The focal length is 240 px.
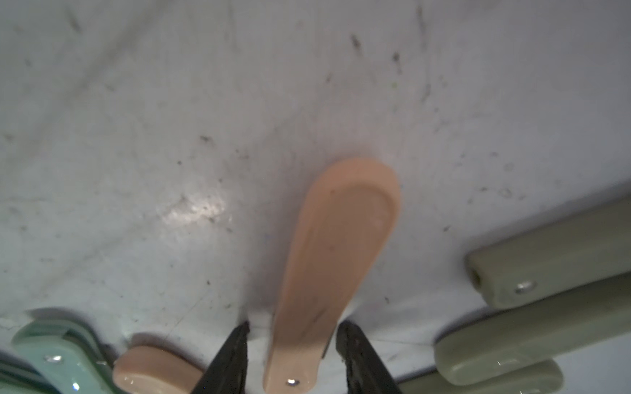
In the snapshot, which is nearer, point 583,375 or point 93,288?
point 93,288

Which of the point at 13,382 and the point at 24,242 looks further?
the point at 13,382

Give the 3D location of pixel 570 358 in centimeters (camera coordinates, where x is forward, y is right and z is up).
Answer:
(11.2, 10.9, -6.5)

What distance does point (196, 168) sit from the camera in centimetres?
6.0

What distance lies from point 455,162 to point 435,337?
7.1 centimetres

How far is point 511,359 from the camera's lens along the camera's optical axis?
9.1cm

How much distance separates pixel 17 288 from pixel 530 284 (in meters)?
0.167

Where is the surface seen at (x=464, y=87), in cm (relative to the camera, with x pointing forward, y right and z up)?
(5.6, 3.2, 2.2)

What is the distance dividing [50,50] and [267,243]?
64mm

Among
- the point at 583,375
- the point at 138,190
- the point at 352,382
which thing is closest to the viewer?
the point at 138,190

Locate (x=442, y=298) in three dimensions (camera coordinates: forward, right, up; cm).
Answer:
(8.9, 4.5, -3.4)

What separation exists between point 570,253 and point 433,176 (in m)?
0.042

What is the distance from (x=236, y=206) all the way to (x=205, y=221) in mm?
11

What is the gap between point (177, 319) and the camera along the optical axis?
3.45 inches

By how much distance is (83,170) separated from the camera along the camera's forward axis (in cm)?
5.8

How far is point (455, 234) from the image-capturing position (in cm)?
7.6

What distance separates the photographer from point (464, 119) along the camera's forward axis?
2.34 inches

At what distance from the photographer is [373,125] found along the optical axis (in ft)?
0.193

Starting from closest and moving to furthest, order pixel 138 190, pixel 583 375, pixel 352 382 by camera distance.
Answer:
pixel 138 190 < pixel 352 382 < pixel 583 375

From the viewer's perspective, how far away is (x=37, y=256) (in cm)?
7.0

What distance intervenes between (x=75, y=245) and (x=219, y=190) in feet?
0.167

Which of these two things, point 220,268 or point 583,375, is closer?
point 220,268

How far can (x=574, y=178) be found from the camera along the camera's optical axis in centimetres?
6.9
